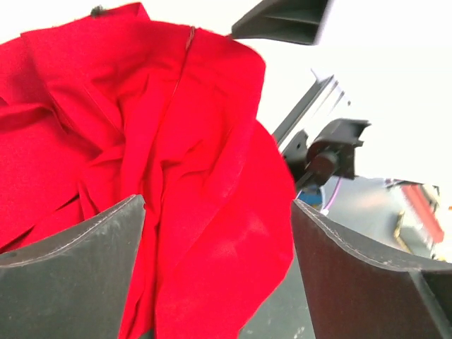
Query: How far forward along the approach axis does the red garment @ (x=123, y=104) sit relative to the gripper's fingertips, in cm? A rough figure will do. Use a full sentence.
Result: To be level with the red garment @ (x=123, y=104), the gripper must still advance 14cm.
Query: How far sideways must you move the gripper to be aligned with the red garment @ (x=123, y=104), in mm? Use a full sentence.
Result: For the fingers to line up with the red garment @ (x=123, y=104), the hand should shift 96mm left.
